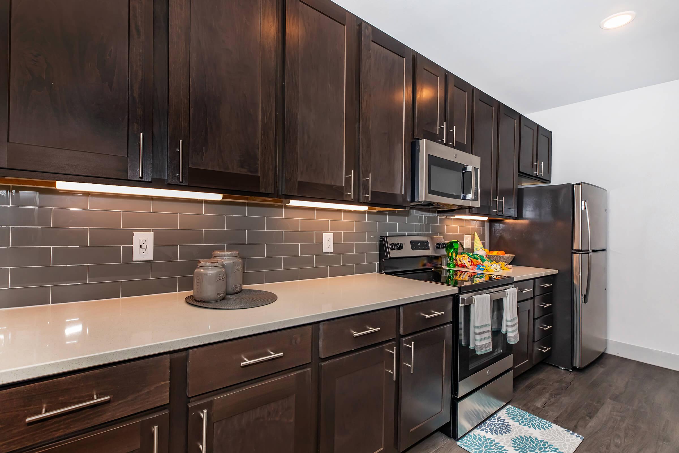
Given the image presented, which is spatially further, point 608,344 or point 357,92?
point 608,344

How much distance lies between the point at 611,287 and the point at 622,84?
198cm

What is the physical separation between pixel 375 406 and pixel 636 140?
141 inches

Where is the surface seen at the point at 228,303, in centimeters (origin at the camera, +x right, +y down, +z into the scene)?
(-46, 32, 134)

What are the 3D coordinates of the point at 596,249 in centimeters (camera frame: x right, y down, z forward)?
(242, 21, 302)

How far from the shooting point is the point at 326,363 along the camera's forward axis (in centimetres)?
132

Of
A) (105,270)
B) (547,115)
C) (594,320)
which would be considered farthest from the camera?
(547,115)

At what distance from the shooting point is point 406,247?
8.11 ft

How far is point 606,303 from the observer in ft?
10.7

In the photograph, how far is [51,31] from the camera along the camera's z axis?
102cm

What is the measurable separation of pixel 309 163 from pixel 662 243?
3.46m

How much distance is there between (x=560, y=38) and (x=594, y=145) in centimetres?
163

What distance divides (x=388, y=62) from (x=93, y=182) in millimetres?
1673

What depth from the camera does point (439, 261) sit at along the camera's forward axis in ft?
8.96

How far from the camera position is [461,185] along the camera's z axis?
2.42m

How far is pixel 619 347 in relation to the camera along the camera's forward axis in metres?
3.20

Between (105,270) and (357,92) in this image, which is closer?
(105,270)

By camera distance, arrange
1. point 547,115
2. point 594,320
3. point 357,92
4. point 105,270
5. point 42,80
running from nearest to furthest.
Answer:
point 42,80 → point 105,270 → point 357,92 → point 594,320 → point 547,115

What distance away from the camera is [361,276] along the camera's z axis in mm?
2236

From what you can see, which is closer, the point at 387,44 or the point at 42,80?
the point at 42,80

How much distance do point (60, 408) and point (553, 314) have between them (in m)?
3.49

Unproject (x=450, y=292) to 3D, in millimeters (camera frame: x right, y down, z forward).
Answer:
(641, 381, 1854)

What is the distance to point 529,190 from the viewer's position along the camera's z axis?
3.18m
